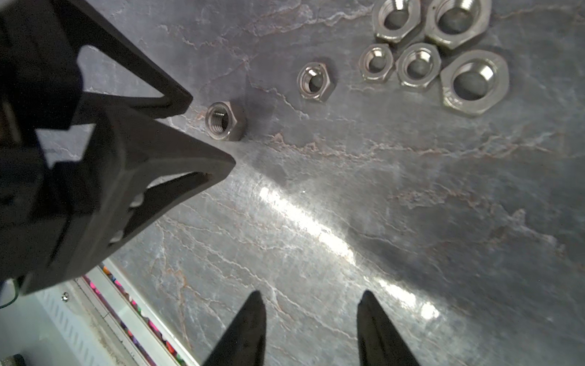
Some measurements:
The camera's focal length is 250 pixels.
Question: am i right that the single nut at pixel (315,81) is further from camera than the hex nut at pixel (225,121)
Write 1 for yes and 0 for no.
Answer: 0

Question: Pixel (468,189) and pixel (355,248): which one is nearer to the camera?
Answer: pixel (468,189)

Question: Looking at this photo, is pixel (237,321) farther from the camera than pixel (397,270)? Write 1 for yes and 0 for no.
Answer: 0

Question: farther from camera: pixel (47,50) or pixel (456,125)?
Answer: pixel (456,125)

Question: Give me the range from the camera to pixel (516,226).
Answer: 4.0 in

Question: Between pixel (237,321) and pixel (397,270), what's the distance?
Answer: 3.3 in

